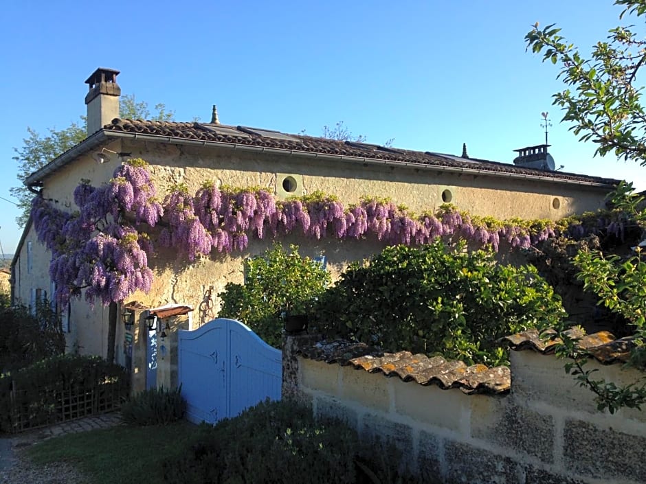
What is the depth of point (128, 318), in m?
8.258
